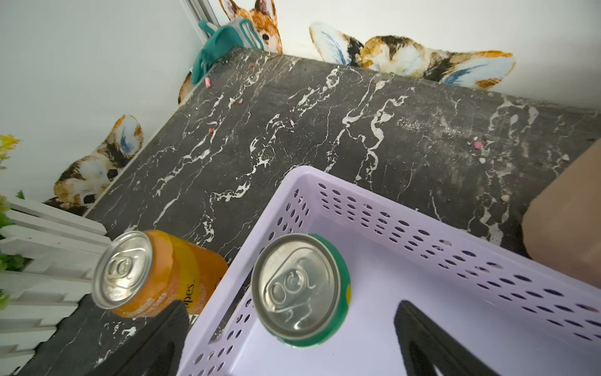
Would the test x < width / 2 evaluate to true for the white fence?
yes
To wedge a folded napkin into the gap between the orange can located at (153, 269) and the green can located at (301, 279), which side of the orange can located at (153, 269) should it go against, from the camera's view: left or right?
right
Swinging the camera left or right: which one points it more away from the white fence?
right
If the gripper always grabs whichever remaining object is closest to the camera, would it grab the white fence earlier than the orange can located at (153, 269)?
no
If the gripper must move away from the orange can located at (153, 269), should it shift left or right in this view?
right
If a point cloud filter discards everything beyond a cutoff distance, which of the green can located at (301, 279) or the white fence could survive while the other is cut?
the green can
